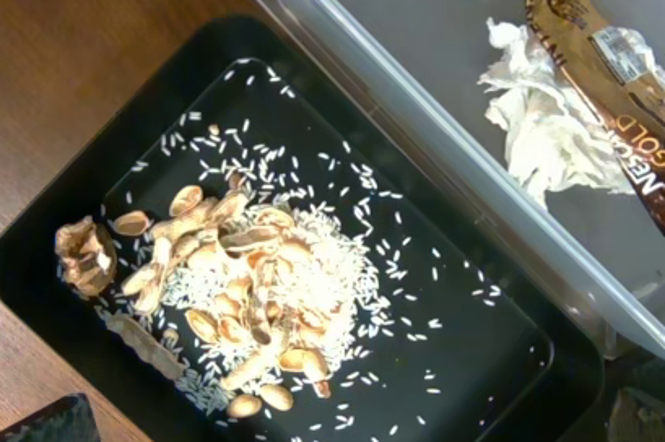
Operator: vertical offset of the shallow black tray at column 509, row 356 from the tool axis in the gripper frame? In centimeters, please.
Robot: It's 12 cm down in the gripper's frame.
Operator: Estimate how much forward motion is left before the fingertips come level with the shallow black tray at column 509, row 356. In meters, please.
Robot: Something like 0.17 m.
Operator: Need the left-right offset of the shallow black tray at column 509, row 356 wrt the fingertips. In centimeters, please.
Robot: 9 cm right, approximately.
